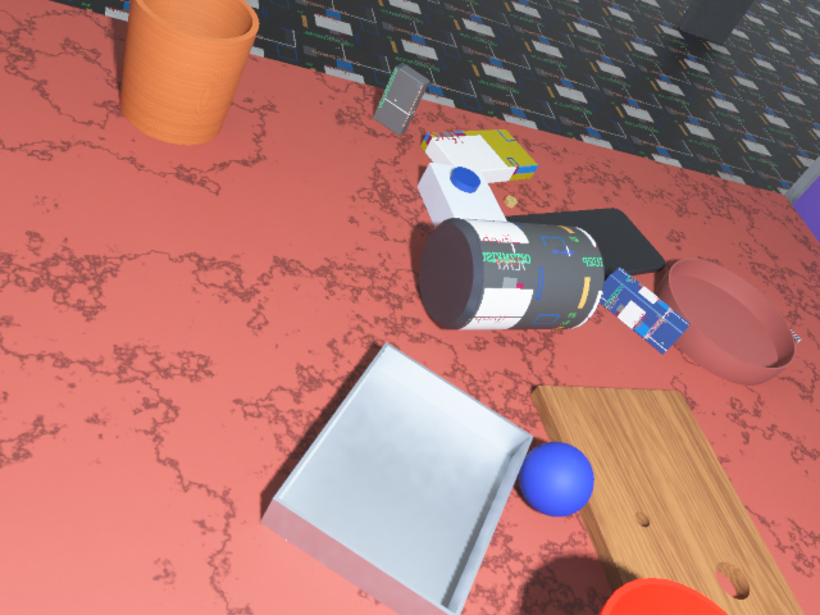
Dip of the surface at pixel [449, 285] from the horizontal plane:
90°
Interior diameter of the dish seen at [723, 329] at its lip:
11.8 centimeters
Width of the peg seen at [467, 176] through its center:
2.4 centimeters
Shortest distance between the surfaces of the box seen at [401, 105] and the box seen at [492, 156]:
1.9 centimeters
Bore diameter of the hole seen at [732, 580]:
2.4 centimeters
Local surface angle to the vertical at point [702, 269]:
3°
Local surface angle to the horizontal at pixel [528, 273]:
41°
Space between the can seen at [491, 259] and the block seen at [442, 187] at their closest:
3.2 centimeters
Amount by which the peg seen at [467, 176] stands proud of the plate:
0.7 centimeters
